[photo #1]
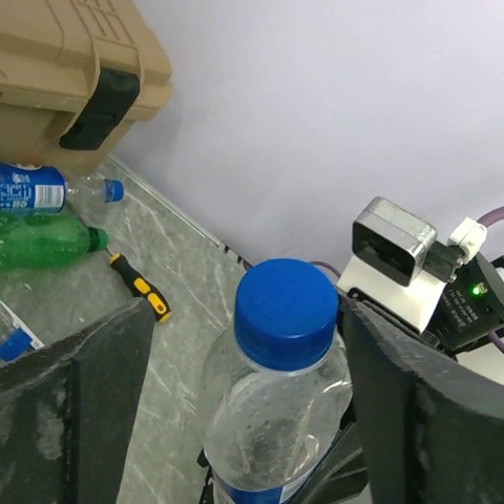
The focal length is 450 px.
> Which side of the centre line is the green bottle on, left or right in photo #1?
left
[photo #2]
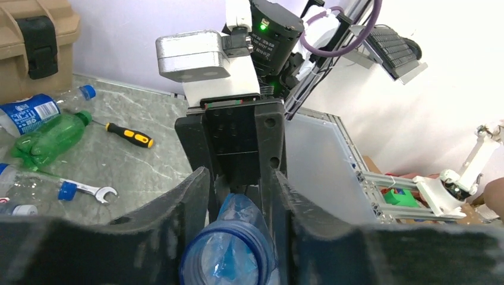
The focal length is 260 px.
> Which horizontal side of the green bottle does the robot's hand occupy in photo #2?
right
